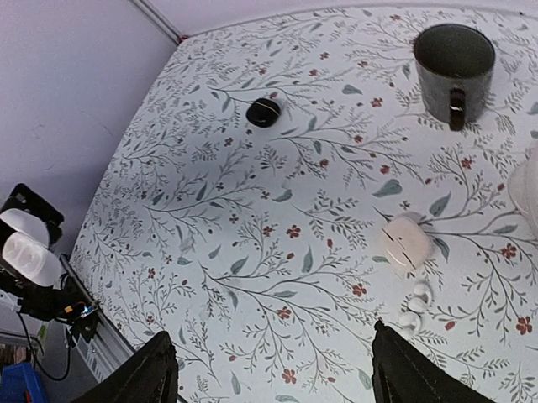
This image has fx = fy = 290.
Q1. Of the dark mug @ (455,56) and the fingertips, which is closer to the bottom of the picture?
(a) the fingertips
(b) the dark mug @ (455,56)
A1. a

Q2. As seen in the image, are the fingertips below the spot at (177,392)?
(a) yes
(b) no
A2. b

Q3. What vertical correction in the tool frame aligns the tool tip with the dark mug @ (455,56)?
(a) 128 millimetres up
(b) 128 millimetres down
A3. a

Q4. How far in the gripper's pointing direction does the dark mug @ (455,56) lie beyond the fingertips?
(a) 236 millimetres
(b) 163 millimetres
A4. a

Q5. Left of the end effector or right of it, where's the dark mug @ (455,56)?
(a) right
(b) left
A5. a

